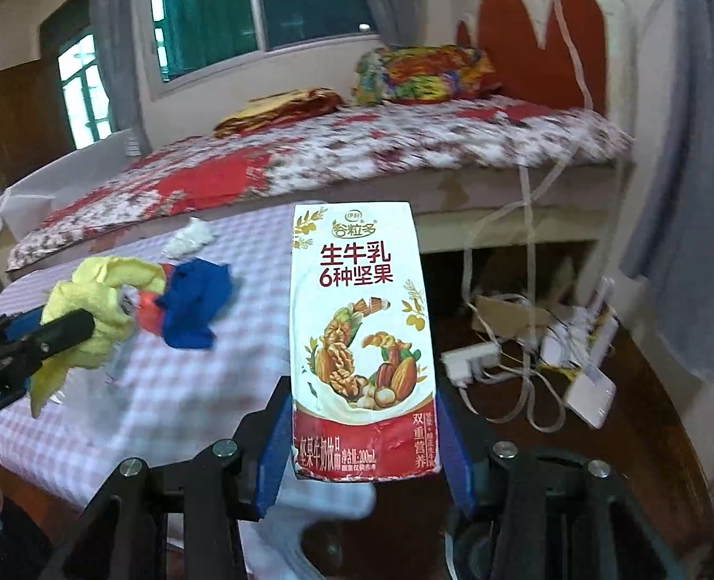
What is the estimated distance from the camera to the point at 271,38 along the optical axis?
166.5 cm

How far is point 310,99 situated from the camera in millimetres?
1061

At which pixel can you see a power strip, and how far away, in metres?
[472,359], 0.718 metres

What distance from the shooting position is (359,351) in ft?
0.374

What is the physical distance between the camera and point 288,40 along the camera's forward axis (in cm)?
168.7

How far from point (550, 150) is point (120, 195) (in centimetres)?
100.6

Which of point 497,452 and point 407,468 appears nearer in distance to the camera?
point 497,452

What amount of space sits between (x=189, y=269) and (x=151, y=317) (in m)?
0.073

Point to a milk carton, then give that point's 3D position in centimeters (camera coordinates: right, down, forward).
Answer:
[362, 338], at (0.2, 1.7, 11.6)

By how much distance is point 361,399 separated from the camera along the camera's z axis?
108mm

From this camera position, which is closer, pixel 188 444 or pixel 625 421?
pixel 188 444

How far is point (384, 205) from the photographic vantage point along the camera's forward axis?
0.450 feet

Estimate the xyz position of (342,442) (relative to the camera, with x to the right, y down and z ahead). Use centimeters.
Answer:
(-0.5, 5.1, 10.2)

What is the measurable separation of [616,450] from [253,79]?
2497 mm

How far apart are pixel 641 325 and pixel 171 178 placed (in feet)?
3.963

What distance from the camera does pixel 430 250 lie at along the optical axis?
70.9 cm

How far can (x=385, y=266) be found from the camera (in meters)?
0.126

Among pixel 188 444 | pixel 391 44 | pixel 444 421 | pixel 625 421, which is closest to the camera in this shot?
pixel 444 421

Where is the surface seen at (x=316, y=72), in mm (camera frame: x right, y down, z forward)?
(-266, -1401, 1784)
